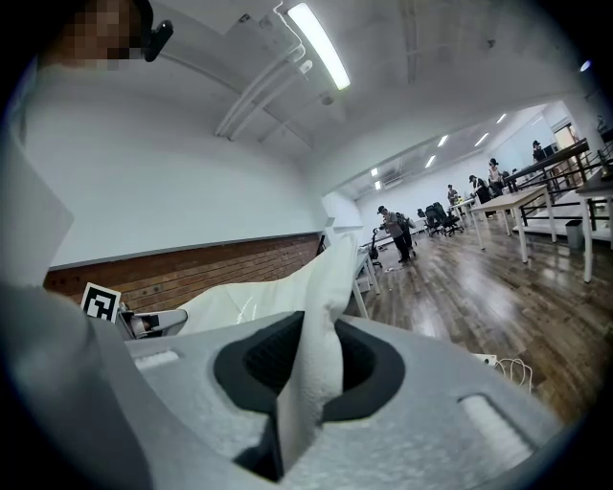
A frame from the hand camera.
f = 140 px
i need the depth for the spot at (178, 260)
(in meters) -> 0.850 meters
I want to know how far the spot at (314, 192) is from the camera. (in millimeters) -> 2794 millimeters
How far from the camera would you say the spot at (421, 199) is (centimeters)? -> 435.9 centimeters
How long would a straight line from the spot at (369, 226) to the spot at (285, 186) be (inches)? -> 156.9 inches
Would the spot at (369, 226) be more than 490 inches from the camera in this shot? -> no
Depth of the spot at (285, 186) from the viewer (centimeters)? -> 223.6 centimeters
